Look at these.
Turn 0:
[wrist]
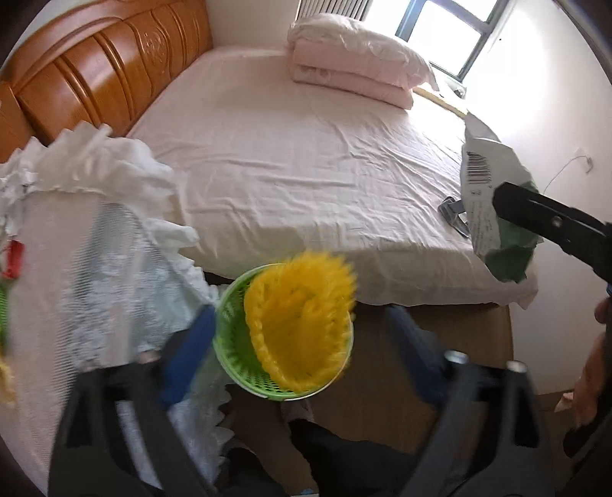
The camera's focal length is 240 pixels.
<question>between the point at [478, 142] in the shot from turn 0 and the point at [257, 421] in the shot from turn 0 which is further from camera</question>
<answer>point at [257, 421] in the shot from turn 0</answer>
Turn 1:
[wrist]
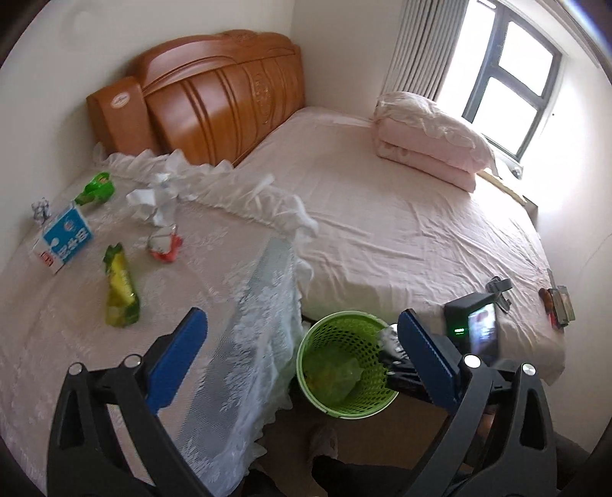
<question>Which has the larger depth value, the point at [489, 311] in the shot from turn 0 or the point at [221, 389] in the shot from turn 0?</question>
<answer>point at [489, 311] in the shot from turn 0</answer>
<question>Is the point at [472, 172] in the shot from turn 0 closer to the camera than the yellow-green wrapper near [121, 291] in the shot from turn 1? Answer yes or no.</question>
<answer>yes</answer>
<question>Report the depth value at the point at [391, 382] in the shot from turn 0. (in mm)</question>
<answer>900</answer>
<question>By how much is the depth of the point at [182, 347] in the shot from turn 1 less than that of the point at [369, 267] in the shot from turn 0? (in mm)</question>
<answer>496</answer>
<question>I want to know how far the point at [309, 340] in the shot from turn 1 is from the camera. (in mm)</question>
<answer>545</answer>
